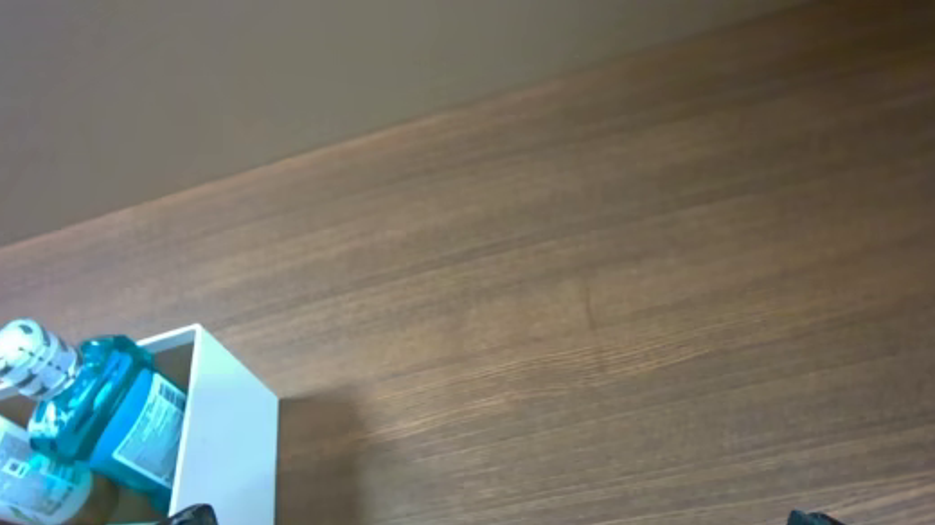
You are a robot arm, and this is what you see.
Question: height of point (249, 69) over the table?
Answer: approx. 4.1 inches

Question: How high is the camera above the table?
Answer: approx. 14.1 inches

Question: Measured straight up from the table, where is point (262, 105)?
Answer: approx. 2.6 inches

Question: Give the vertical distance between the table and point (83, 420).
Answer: approx. 4.9 inches

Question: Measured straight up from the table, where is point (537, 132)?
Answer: approx. 0.0 inches

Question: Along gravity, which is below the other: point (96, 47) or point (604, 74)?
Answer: point (604, 74)

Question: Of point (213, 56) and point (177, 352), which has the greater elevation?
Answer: point (213, 56)

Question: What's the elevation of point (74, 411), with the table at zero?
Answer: approx. 5.2 inches

